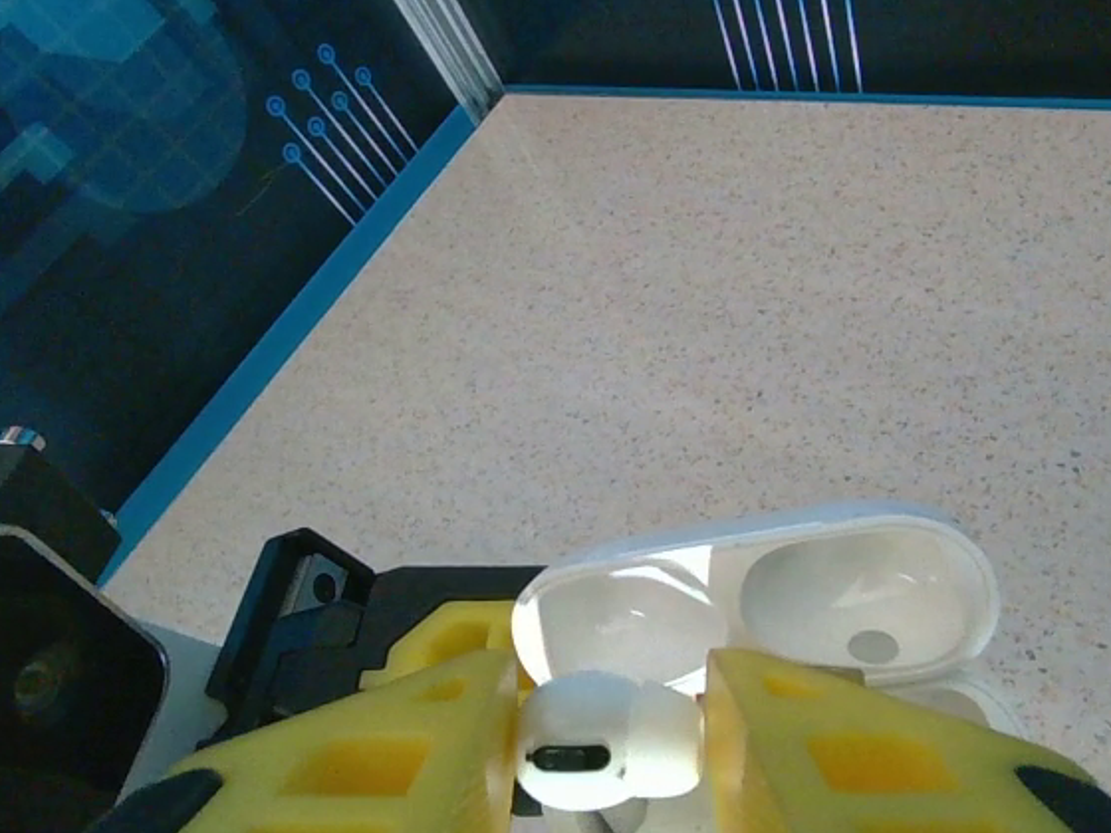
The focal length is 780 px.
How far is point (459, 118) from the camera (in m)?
0.855
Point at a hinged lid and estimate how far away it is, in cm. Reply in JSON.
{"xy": [856, 601], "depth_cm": 8.7}
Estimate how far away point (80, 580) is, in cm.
9.4
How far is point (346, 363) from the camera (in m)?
0.661
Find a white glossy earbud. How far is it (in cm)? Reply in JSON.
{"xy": [588, 740], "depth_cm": 8.3}
